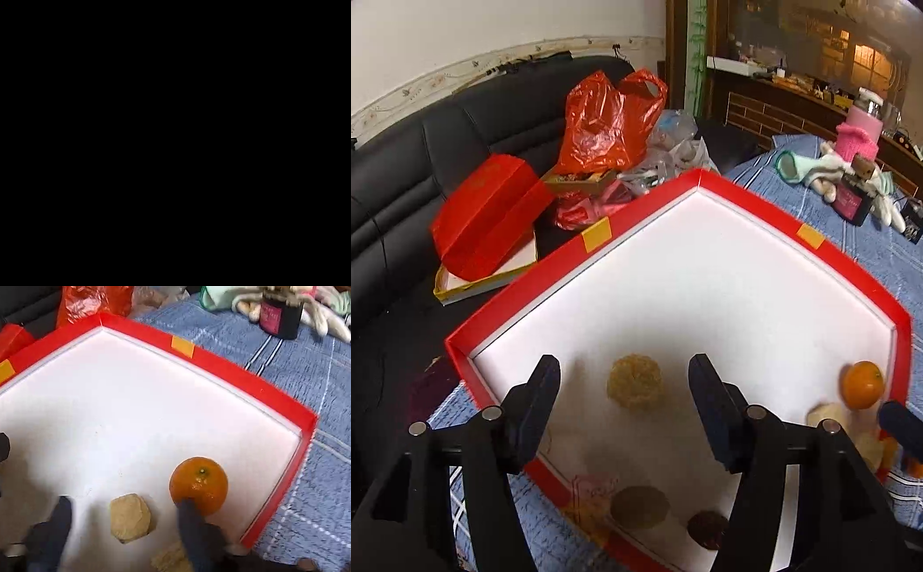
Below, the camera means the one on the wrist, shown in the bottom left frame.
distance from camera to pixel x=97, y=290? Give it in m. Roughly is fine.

0.67

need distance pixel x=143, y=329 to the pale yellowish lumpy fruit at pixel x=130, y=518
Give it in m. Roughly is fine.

0.19

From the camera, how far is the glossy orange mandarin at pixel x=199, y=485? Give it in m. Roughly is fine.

0.13

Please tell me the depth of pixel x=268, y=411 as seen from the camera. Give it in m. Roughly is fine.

0.20

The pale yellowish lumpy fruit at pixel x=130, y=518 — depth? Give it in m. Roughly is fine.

0.13

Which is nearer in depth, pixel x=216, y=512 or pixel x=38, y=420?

pixel x=216, y=512

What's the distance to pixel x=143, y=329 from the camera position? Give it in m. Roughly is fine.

0.24

